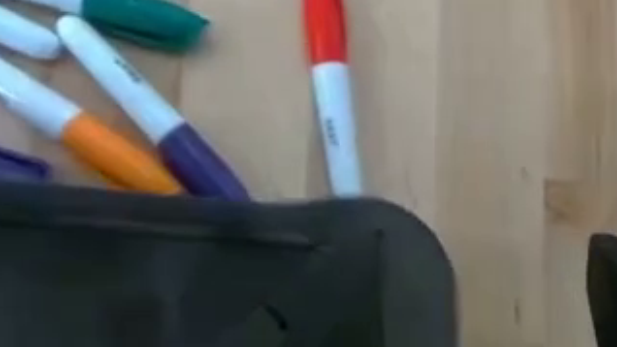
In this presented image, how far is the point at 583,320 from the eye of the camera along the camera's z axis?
0.22 meters

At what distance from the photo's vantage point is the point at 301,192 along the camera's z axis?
0.22 meters

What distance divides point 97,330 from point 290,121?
8.9 cm

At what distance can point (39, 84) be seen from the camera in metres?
0.21

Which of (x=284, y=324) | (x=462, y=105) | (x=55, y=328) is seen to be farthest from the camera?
(x=462, y=105)

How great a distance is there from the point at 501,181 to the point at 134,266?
0.422ft

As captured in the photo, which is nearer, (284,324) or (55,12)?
(284,324)

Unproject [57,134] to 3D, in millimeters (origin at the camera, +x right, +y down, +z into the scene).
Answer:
(-75, -12, 211)

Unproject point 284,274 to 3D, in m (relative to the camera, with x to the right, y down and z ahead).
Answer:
(-0.007, 0.033, 0.216)

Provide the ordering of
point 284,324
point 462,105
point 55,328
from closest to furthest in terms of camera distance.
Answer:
point 284,324 → point 55,328 → point 462,105

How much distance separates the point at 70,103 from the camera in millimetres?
212

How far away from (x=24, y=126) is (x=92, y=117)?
0.02m

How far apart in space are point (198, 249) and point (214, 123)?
0.04m

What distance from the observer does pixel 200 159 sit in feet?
0.70

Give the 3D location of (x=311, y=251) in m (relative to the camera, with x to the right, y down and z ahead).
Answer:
(0.002, 0.026, 0.217)

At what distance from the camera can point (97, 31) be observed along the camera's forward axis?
221 millimetres

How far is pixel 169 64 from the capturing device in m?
0.22

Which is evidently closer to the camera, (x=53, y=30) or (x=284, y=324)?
(x=284, y=324)

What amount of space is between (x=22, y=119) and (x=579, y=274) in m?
0.20

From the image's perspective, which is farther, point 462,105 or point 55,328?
point 462,105

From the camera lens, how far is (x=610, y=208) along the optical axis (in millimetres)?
230

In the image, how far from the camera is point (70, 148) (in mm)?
211

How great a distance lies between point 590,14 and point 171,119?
16.7 cm
